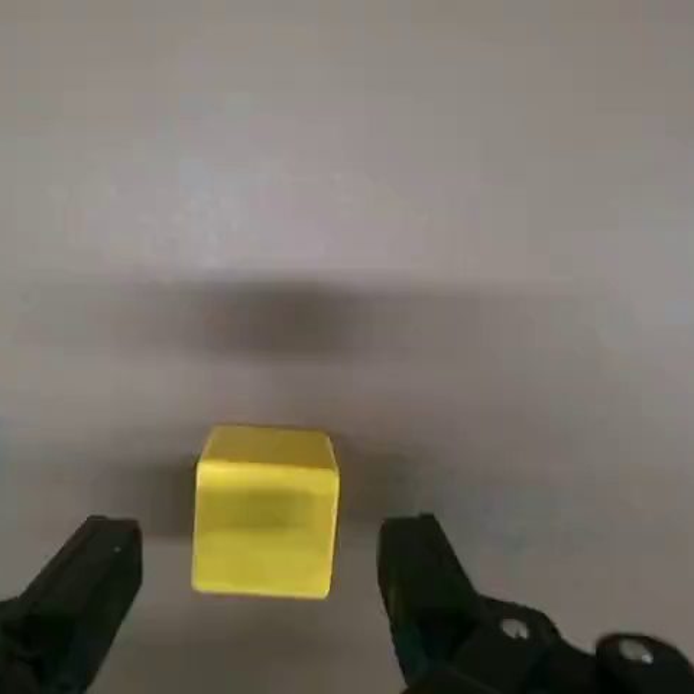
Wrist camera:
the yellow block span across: 5 centimetres
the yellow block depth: 19 centimetres
